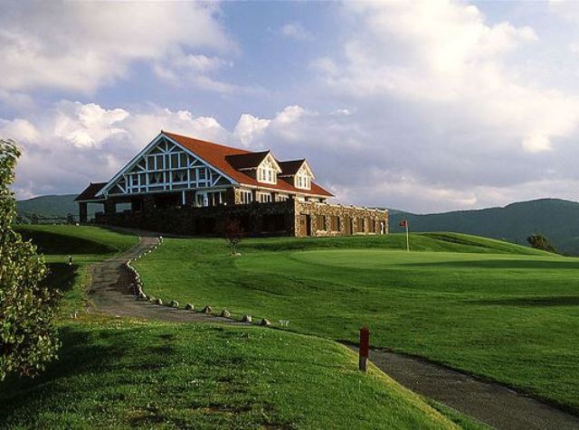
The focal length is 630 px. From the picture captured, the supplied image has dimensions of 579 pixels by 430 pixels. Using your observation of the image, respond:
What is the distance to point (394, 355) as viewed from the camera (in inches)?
755

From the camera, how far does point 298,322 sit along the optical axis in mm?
24875

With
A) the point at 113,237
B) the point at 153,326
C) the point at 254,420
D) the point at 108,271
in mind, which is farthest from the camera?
the point at 113,237

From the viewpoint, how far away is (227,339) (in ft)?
55.7

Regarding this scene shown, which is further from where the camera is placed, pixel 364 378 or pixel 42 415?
pixel 364 378

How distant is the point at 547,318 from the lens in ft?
75.8

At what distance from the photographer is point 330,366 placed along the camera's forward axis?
49.5 feet

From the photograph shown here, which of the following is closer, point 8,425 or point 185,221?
point 8,425

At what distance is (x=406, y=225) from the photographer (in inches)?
2454

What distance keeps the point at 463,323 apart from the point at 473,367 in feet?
19.6

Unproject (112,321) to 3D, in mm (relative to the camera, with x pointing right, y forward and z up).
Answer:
(-6730, 23891, -4045)

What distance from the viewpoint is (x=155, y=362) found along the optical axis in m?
14.6

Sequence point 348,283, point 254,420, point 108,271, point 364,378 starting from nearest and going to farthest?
point 254,420 → point 364,378 → point 348,283 → point 108,271

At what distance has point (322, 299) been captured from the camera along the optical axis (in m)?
30.1

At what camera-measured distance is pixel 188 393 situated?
12.2 metres

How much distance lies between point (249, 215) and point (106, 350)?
5770 centimetres

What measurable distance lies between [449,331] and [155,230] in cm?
6156

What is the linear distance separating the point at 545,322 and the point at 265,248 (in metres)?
39.0

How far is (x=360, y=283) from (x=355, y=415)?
74.0 feet

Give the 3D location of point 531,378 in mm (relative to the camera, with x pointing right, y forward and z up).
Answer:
(6104, 15836, -4142)

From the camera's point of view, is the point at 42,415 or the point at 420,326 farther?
the point at 420,326

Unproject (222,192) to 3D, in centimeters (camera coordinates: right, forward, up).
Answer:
(-856, 7975, 282)

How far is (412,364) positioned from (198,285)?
2015 cm
